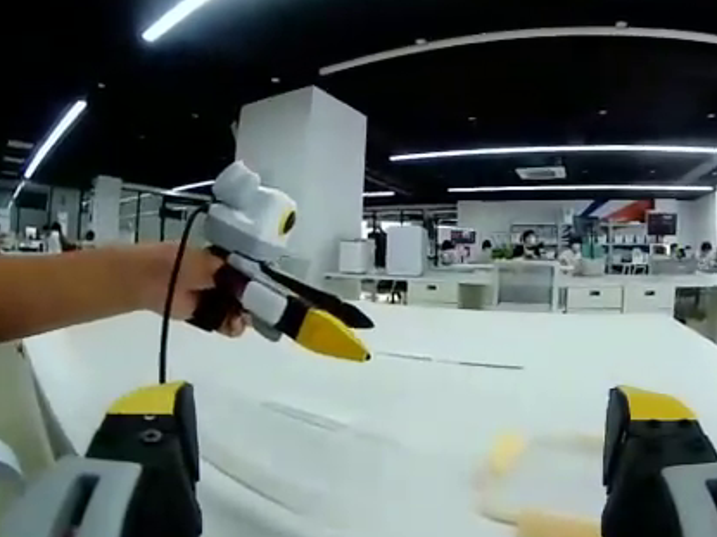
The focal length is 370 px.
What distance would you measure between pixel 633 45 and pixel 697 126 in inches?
83.19

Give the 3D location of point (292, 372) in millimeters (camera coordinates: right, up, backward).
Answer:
(-113, -176, -599)

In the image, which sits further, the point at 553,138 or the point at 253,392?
the point at 553,138

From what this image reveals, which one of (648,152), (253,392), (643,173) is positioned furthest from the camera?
(643,173)

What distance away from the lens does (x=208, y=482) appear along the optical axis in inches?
10.35

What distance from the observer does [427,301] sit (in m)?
2.707

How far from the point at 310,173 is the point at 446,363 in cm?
299.9

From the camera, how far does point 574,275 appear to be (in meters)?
2.797

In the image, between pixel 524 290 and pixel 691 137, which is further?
pixel 691 137

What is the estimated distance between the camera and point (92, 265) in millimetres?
225

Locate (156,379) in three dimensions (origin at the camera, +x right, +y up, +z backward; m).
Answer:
(-0.317, -0.176, -0.490)

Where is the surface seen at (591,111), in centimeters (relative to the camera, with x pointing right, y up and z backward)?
(262.3, 176.1, -325.3)

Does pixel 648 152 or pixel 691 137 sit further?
pixel 648 152

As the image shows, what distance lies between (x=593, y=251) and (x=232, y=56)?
5.295 meters

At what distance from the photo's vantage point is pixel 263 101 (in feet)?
12.011

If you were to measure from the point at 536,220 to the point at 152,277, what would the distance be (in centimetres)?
534.2

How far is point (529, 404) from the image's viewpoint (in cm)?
42.8

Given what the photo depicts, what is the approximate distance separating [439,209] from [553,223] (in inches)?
67.40

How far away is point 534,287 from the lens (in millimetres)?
2189

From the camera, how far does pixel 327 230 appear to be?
3602 millimetres

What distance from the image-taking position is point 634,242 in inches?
172.93

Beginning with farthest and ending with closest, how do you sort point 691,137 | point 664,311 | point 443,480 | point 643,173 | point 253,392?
1. point 643,173
2. point 691,137
3. point 664,311
4. point 253,392
5. point 443,480

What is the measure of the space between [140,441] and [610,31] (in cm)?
315.6
